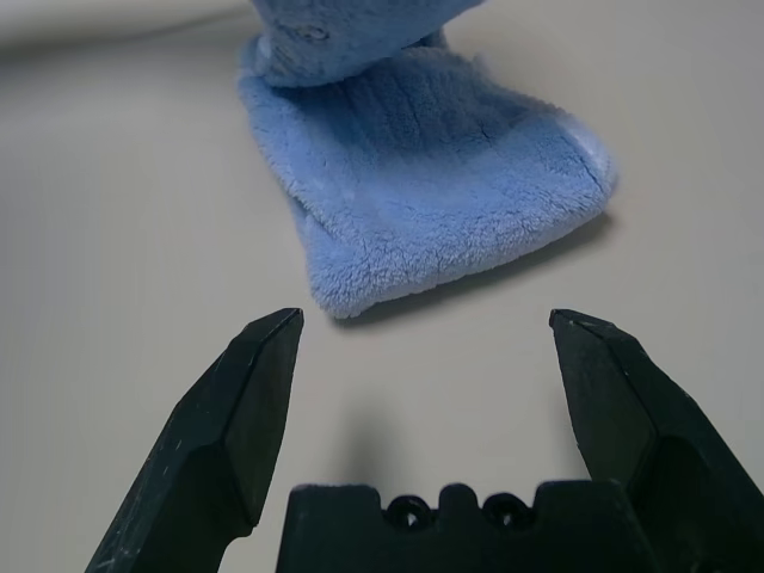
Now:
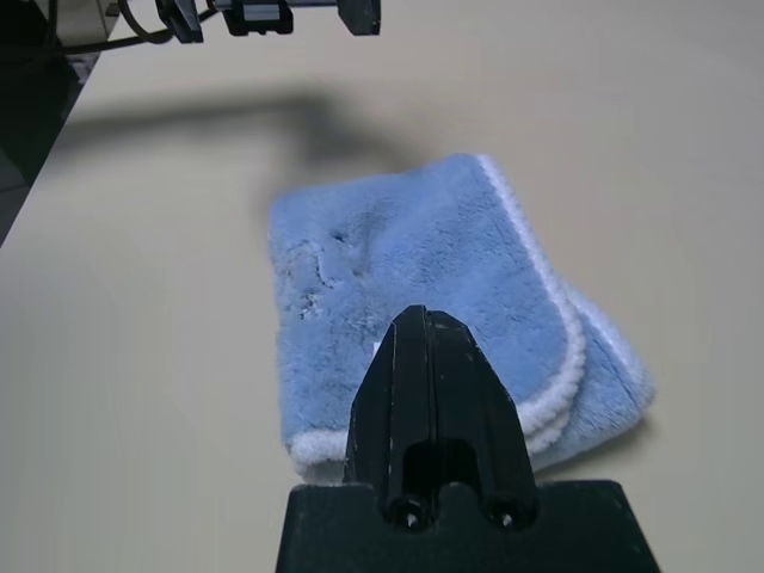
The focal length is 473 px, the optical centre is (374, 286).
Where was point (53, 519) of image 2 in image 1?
[93, 367]
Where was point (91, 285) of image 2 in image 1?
[71, 174]
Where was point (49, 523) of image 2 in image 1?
[90, 370]
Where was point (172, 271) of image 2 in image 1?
[150, 152]
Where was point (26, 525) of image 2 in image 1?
[71, 374]
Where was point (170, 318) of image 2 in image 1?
[158, 193]
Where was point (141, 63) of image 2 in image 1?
out of view
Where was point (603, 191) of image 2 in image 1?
[563, 34]
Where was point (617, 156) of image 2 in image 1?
out of view
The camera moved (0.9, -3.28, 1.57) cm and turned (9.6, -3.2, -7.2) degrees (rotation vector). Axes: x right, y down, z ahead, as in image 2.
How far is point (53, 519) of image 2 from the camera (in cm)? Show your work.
Same point in image 1: (93, 367)
Lens distortion: small
Corrected for the turn = (93, 367) rotated by (-9.6, 3.2, 7.2) degrees = (105, 412)
Parallax in y = 412 - 519 = -107 px
Pixels from centre = 412 - 286 = 126 px
Depth = (focal length × move down - pixels from centre × move ahead) / parallax = (473 × (-3.28) - 126 × 1.57) / (-107) = (-1551.44 - 197.82) / (-107) = -1749.26 / (-107) = 16.3 cm
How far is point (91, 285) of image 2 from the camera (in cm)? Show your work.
Same point in image 1: (71, 174)
Lens distortion: small
Corrected for the turn = (71, 174) rotated by (-9.6, 3.2, 7.2) degrees = (126, 224)
Parallax in y = 224 - 285 = -61 px
Pixels from centre = 224 - 286 = -62 px
Depth = (focal length × move down - pixels from centre × move ahead) / parallax = (473 × (-3.28) - (-62) × 1.57) / (-61) = (-1551.44 - (-97.34)) / (-61) = -1454.1 / (-61) = 23.8 cm
